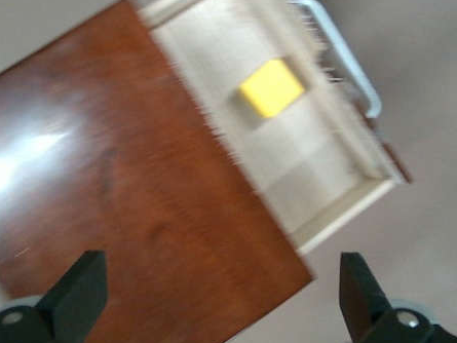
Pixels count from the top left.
Prompt: the block located at <271, 88> broader than 6 inches
A. No
B. Yes
Response: A. No

Prompt: Who's farther from the camera here, the block located at <271, 88> or the box located at <101, 179>?
A. the box
B. the block
Response: B. the block

Prompt: how far away is the drawer located at <327, 170> from the camera in this shot
A. 19.7 inches
B. 43.3 inches
Response: A. 19.7 inches

